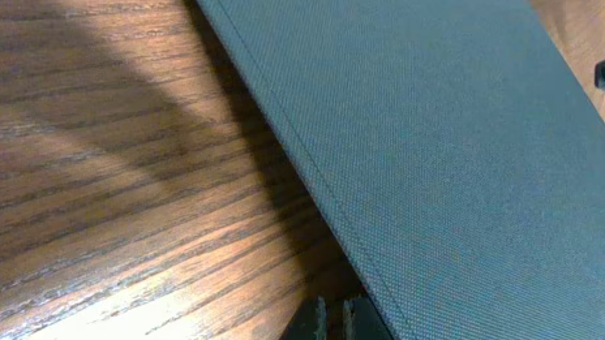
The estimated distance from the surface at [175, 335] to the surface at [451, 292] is 3.1 inches.
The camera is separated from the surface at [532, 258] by 5.4 inches.
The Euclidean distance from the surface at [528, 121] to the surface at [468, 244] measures 3.2 inches.
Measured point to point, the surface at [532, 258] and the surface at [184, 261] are 4.4 inches apart.
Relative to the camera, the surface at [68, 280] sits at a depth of 4.1 inches.
